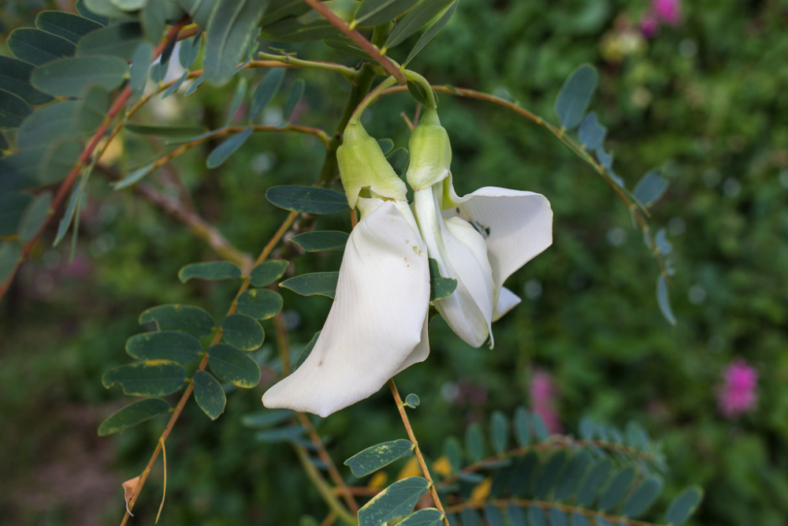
Q1. What's the distance to the small oval leaflet at (78, 75) from the camera position in centimeters? Roughly is fine.
A1. Approximately 18 centimetres

Q2. Measure how far the small oval leaflet at (78, 75) and the green leaflet at (133, 415) are from each other. Measure in centimeters. Roughly is fine.
A2. Approximately 10 centimetres

Q3. What distance separates the green leaflet at (133, 415) from the camera in centimeters? Roughly is fine.
A3. Approximately 22 centimetres

Q4. What does the green leaflet at (133, 415) measure lengthwise in centimeters? Roughly is fine.
A4. Approximately 2 centimetres

